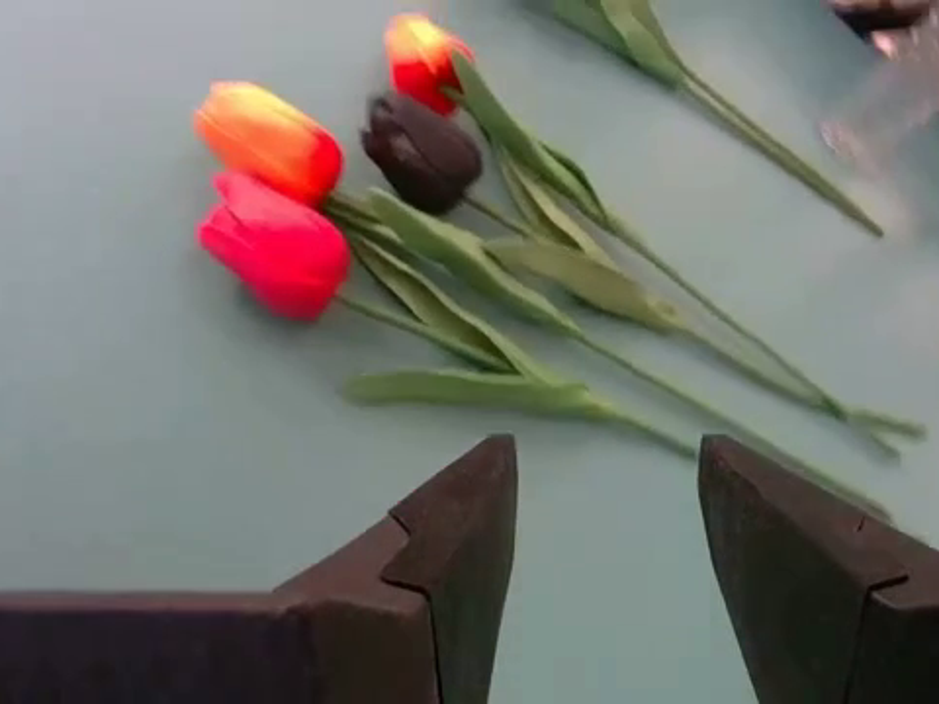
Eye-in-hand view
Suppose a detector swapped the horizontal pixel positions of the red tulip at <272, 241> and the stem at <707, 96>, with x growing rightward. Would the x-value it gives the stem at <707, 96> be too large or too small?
too small
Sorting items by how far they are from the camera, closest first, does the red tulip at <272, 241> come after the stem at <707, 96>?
no
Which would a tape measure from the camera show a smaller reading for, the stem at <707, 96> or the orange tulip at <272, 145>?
the orange tulip
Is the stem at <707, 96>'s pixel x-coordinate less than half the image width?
no
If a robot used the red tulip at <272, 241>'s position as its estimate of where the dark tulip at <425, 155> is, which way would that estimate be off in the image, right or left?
left
